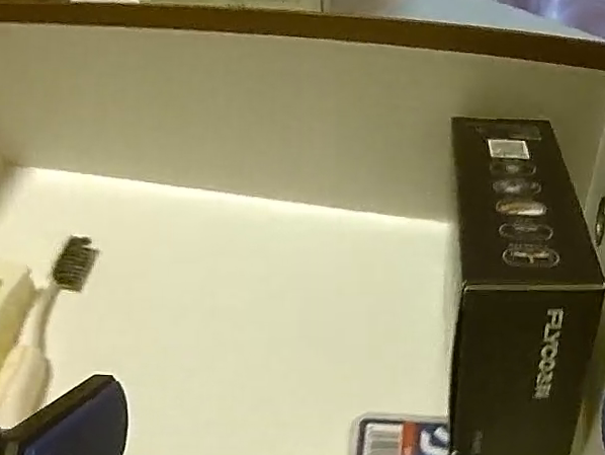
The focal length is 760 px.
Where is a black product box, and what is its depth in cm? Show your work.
Pixel: (527, 258)
Endpoints: (458, 295), (602, 297)
Size in pixels = √((602 − 458)² + (297 − 295)²) = 144 px
True size ≈ 4.3 cm
Distance from the camera = focal length × true size ÷ size in pixels = 760 × 4.3 ÷ 144 = 22.7 cm
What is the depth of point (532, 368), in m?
0.23
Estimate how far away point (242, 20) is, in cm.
32.3
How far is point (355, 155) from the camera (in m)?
0.36
